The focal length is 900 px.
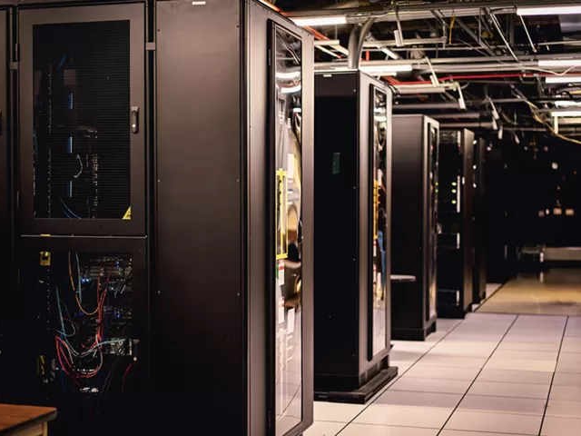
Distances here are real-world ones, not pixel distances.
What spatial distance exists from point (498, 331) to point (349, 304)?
4375mm

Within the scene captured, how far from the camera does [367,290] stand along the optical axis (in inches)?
271

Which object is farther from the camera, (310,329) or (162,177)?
(310,329)

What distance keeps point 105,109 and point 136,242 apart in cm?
67

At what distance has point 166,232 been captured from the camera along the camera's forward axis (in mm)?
4336

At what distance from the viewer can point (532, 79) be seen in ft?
41.4

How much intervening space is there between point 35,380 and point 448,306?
7785 millimetres

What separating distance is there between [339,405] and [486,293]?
8.64m

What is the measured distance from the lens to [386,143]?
7374 mm

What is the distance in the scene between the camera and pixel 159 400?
14.3ft

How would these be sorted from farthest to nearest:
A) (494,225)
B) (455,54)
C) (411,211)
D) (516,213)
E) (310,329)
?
(516,213) → (494,225) → (455,54) → (411,211) → (310,329)

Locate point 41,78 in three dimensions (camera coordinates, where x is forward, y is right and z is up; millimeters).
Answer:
(4480, -1247, 698)

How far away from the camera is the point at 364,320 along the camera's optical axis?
6.80 meters

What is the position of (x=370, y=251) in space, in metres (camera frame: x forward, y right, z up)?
(6.92, 0.62, -0.25)

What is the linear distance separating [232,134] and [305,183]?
1.02m

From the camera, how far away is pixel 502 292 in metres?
15.3

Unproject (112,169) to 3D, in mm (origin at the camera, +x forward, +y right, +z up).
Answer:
(4391, -874, 238)

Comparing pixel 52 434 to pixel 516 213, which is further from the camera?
pixel 516 213

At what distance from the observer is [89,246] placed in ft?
14.4

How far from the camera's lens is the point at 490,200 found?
15.3m

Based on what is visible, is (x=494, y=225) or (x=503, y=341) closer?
(x=503, y=341)

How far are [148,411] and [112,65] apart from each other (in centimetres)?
170

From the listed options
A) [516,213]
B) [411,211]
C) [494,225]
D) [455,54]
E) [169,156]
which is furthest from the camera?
[516,213]
